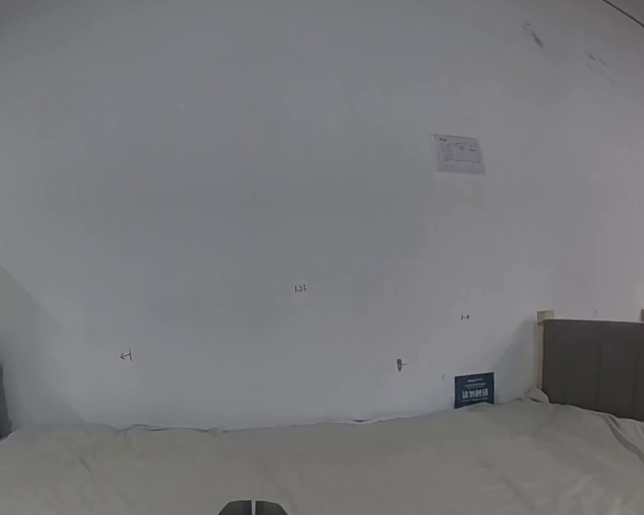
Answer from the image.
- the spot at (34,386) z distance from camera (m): 1.042
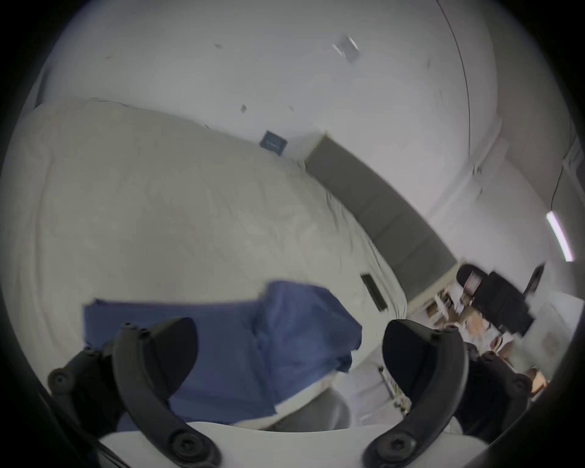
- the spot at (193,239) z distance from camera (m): 0.282
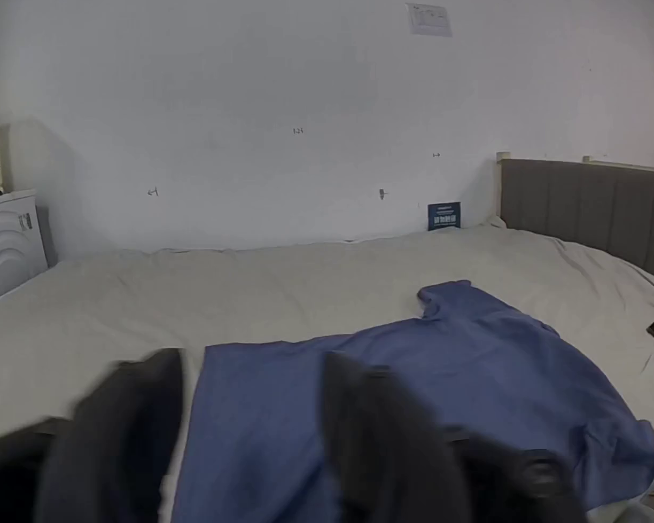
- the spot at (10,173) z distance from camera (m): 0.925
